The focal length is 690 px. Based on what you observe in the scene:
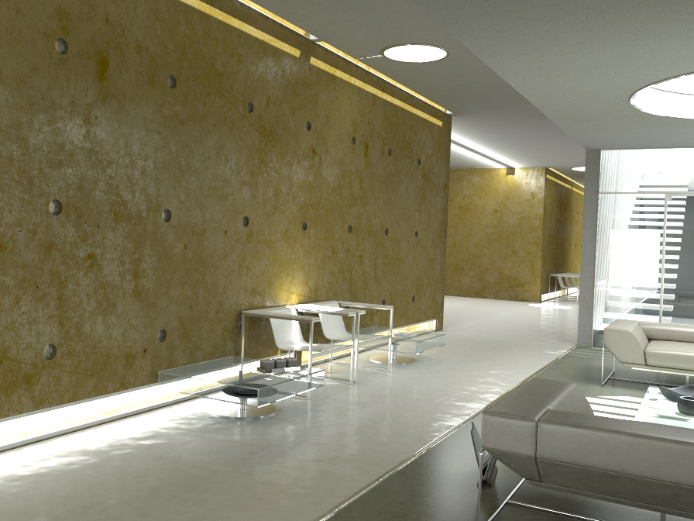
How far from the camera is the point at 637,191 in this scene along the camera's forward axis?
9194mm

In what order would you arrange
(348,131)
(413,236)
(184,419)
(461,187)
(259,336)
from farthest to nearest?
(461,187) > (413,236) > (348,131) > (259,336) > (184,419)

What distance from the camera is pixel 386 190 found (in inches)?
338

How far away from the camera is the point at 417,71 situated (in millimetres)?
7907

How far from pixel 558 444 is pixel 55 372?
3.04 meters

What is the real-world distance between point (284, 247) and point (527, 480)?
383cm

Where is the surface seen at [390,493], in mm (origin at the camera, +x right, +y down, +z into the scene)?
(230, 1225, 3648)

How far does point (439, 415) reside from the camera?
536 centimetres

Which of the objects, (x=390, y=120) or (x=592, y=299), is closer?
(x=390, y=120)

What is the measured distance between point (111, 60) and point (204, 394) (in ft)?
7.85

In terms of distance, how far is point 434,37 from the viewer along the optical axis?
21.6 ft

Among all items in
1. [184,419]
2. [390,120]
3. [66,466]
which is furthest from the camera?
[390,120]

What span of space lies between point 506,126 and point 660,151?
282 centimetres

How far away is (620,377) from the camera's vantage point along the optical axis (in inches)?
289

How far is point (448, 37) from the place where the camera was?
258 inches

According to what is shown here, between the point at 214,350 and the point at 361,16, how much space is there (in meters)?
3.17

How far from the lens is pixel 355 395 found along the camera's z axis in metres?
5.89

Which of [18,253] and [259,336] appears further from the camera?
[259,336]

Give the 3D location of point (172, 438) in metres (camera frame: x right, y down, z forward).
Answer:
(-1.13, 1.14, 4.42)

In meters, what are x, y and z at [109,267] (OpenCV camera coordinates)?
(-1.62, 0.05, 4.64)

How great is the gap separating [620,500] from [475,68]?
222 inches

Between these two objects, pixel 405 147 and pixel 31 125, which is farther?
pixel 405 147

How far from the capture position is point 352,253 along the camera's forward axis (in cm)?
786
